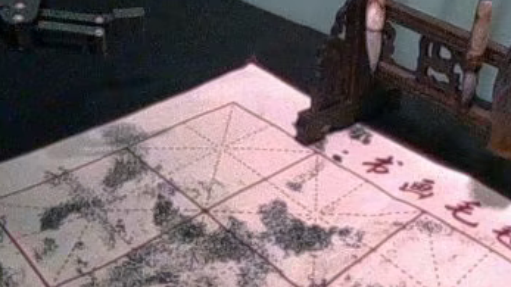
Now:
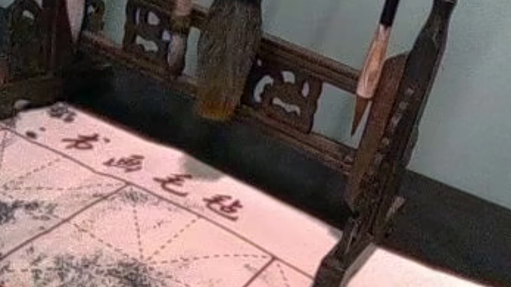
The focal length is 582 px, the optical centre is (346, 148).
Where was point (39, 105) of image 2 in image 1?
[341, 127]
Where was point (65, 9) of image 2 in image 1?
[365, 45]
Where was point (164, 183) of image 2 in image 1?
[455, 211]
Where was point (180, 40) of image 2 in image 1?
[473, 77]
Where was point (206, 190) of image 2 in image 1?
[495, 220]
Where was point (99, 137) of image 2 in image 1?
[393, 160]
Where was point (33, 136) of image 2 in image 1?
[338, 159]
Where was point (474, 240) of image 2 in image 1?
out of view
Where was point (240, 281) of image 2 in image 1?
out of view
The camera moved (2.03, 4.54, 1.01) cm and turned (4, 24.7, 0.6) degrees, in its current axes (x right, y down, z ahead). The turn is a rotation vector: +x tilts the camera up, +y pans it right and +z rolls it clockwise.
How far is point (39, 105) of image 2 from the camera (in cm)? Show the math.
Same point in image 1: (341, 127)
Lens distortion: small
Corrected for the turn = (341, 127) rotated by (-4, -24.7, -0.6) degrees = (72, 170)
Shift in y = 170 − 105 = 65 px
Pixels from centre = 170 − 148 = 22 px
Depth = (focal length × move down − pixels from centre × move ahead) ÷ shift = (582 × 4.54 − 22 × 1.01) ÷ 65 = (2642.28 − 22.22) ÷ 65 = 2620.06 ÷ 65 = 40.3 cm
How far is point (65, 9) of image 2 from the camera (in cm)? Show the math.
Same point in image 1: (365, 45)
Lens distortion: small
Corrected for the turn = (365, 45) rotated by (-4, -24.7, -0.6) degrees = (101, 81)
Shift in y = 81 − 9 = 72 px
Pixels from centre = 81 − 148 = -67 px
Depth = (focal length × move down − pixels from centre × move ahead) ÷ shift = (582 × 4.54 − (-67) × 1.01) ÷ 72 = (2642.28 − (-67.67)) ÷ 72 = 2709.95 ÷ 72 = 37.6 cm
